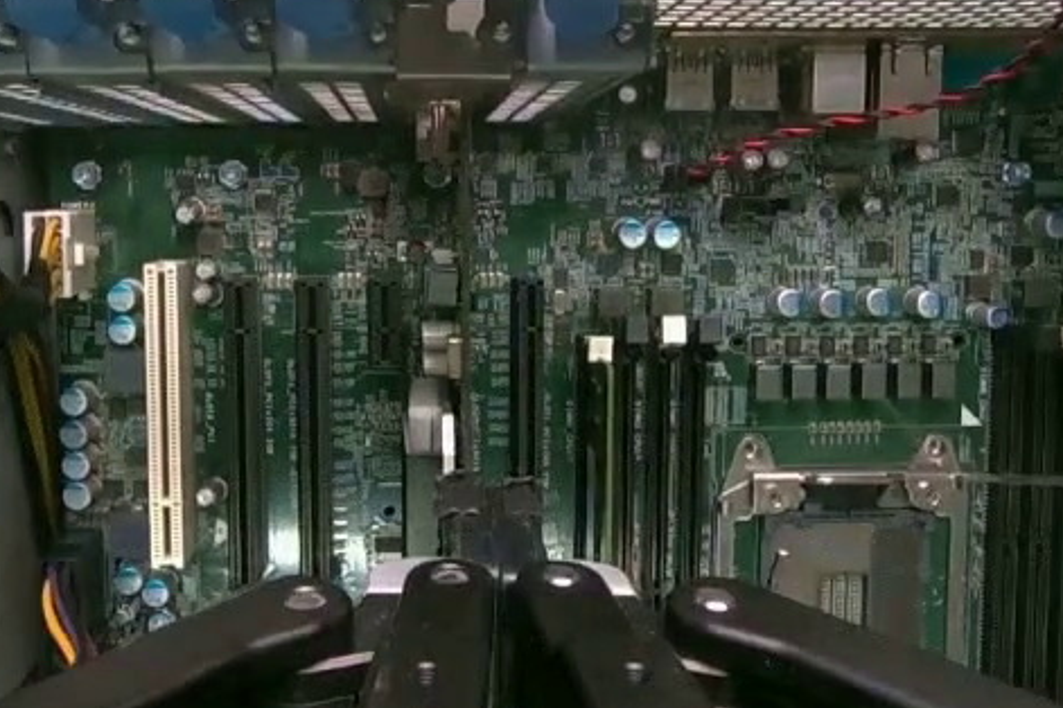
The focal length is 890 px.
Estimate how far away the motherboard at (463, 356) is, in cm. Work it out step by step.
True size ≈ 27.2 cm
Edge pixels: (62, 356), (1003, 356)
Apparent size = 1003 - 62 = 941 px
Depth = focal length * true size / apparent size = 890 * 27.2 / 941 = 25.7 cm
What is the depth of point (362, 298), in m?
0.253
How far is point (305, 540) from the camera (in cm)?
25.5
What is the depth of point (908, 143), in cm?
23.7
